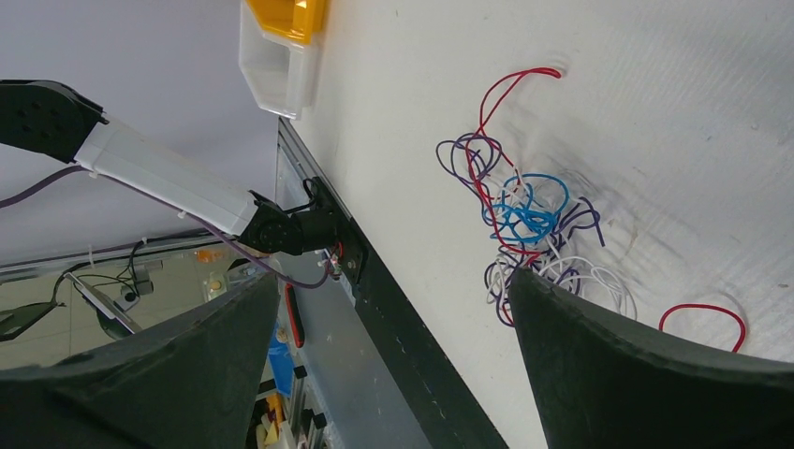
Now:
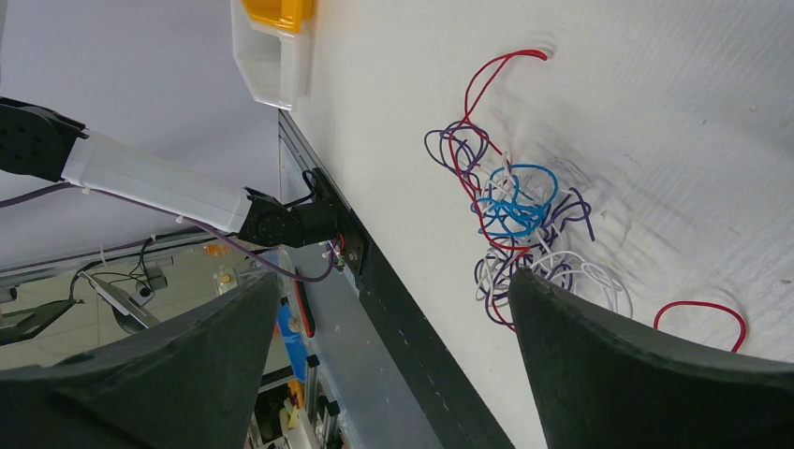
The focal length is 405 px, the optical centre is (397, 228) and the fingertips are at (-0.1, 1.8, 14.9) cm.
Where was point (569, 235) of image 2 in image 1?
[576, 242]
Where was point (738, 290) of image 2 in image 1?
[739, 294]
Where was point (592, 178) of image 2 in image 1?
[600, 189]
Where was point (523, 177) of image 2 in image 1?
[534, 186]
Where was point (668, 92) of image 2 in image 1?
[675, 110]
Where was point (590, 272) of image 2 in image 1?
[599, 276]
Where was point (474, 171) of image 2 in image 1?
[484, 181]
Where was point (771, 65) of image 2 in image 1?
[771, 89]
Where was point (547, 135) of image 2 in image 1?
[557, 148]
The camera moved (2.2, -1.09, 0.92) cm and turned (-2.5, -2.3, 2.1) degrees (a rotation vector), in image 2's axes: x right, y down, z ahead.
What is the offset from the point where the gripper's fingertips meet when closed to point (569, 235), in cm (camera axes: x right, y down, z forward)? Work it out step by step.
Same point in image 1: (576, 242)
Lens distortion: small
With the camera's turn undone = (576, 242) rotated by (2.5, 2.3, -2.1) degrees = (596, 217)
Shift in x = 596 - 569 = 27 px
Pixels from centre = 596 - 397 = 199 px
Depth = (focal length * move right - pixels from centre * move ahead) / shift = (405 * 2.2 - 199 * 0.92) / 27 = (891 - 183.08) / 27 = 707.92 / 27 = 26.2 cm
Right of the camera = (x - centre x) * depth / focal length = (569 - 397) * 26.2 / 405 = 11.1 cm
Down from the camera = (y - centre y) * depth / focal length = (235 - 228) * 26.2 / 405 = 0.5 cm
From the fingertips = (right, down, depth) - fingertips = (11.1, 0.5, 26.2) - (-0.1, 1.8, 14.9) = (11.2, -1.3, 11.3) cm
Between the fingers? no
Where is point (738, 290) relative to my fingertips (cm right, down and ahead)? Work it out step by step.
Same point in image 1: (739, 294)
Lens distortion: small
With the camera's turn undone = (739, 294) rotated by (2.5, 2.3, -2.1) degrees = (768, 265)
Shift in x = 768 - 738 = 30 px
Pixels from centre = 768 - 397 = 371 px
Depth = (focal length * move right - pixels from centre * move ahead) / shift = (405 * 2.2 - 371 * 0.92) / 30 = (891 - 341.32) / 30 = 549.68 / 30 = 18.3 cm
Right of the camera: about 15.6 cm
Down from the camera: about 2.9 cm
From the fingertips = (right, down, depth) - fingertips = (15.6, 2.9, 18.3) - (-0.1, 1.8, 14.9) = (15.7, 1.1, 3.4) cm
Between the fingers? no
